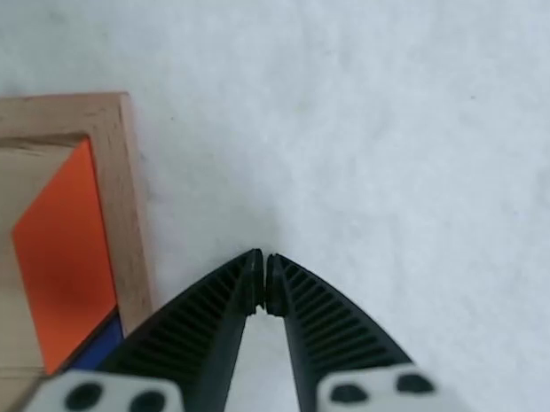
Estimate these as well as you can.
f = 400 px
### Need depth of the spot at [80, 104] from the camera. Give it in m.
It's roughly 0.100 metres from the lens.

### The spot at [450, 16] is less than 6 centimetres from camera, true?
No

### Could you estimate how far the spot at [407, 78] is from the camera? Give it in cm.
Close to 10.7 centimetres.

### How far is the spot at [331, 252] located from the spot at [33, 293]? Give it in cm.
About 8.6 centimetres apart.

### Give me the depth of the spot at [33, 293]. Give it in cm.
The depth is 11.4 centimetres.

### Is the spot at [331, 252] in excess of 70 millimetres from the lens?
Yes

